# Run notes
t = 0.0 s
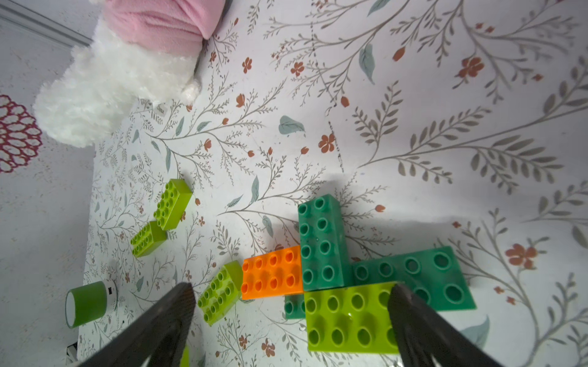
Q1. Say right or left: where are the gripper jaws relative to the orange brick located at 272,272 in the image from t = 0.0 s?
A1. right

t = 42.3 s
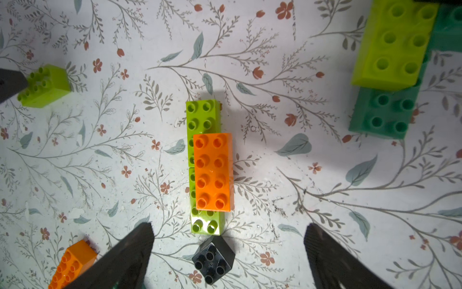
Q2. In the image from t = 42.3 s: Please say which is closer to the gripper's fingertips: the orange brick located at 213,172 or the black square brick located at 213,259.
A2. orange brick

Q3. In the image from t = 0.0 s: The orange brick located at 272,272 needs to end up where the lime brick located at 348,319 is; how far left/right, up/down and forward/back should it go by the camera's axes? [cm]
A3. 5.0 to the right; 0.8 down; 4.5 back

